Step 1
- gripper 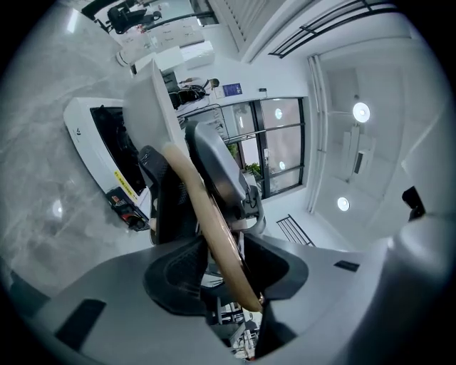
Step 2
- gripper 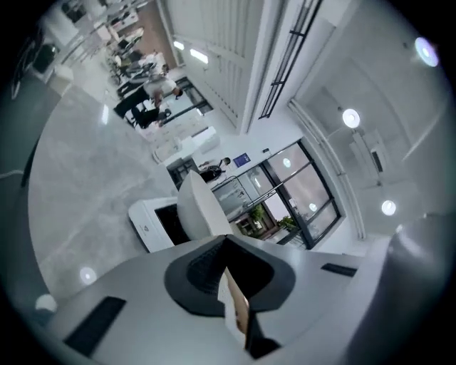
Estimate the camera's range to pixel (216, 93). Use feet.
10.8 ft
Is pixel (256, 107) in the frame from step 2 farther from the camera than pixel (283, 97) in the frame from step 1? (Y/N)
N
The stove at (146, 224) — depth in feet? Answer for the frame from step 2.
0.8 ft
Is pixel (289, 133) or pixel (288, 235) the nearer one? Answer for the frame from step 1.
pixel (289, 133)
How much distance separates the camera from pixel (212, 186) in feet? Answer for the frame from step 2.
9.5 ft
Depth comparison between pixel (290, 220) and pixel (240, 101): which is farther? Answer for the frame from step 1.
pixel (290, 220)
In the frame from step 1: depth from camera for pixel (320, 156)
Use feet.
9.7 ft
